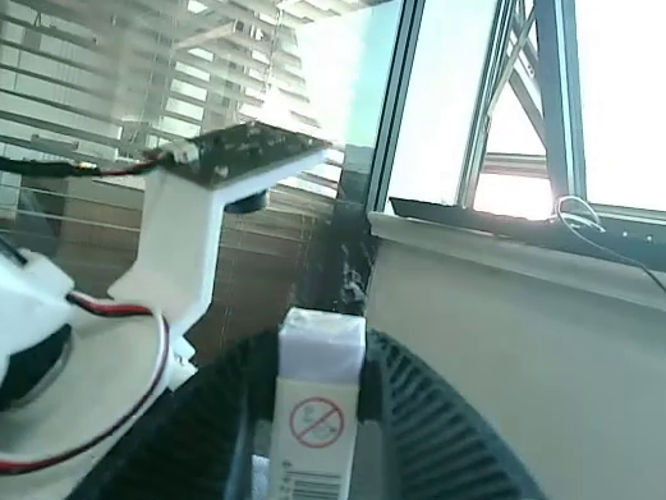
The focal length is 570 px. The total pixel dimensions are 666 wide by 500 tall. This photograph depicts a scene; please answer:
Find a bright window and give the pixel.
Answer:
(657, 67)

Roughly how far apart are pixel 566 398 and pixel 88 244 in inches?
19.99

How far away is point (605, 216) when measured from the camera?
872 millimetres

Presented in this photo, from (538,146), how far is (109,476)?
1017 millimetres

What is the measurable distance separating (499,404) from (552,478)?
0.084 meters

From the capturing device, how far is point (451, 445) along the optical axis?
0.300 ft

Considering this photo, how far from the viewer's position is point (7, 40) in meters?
0.562

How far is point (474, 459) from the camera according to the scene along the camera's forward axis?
0.088 m

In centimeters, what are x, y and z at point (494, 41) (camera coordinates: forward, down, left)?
(88.1, -32.4, -25.0)

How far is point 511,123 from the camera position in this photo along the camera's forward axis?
3.210 ft

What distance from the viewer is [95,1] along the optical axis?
1.967ft

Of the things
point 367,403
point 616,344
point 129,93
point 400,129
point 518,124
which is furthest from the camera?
point 518,124

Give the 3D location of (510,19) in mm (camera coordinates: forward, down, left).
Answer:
(894, -363, -280)

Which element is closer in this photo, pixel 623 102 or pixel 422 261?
pixel 422 261

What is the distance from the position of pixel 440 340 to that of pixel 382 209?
0.216m

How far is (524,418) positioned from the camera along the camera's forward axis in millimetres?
568

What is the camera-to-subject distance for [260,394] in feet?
0.372

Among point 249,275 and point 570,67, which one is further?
point 570,67

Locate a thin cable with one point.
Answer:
[579,210]
